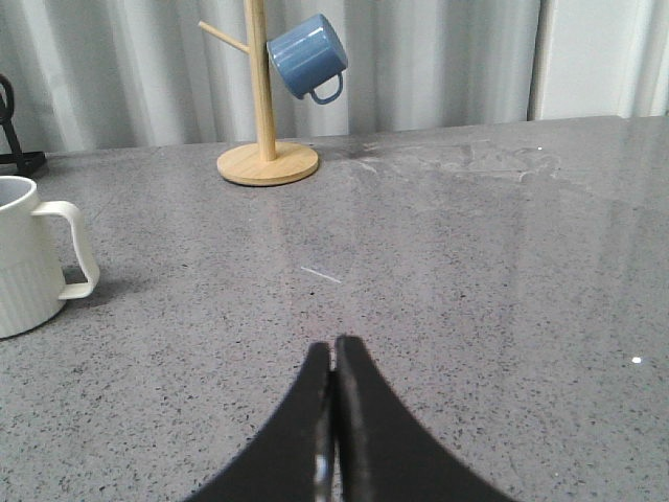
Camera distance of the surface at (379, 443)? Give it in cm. 7.4cm
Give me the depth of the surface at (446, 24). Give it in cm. 71.6cm
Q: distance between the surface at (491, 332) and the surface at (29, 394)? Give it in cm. 28.9cm
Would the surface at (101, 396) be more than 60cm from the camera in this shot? no
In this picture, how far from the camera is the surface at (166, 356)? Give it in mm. 335mm
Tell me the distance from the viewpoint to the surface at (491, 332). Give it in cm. 33.7cm
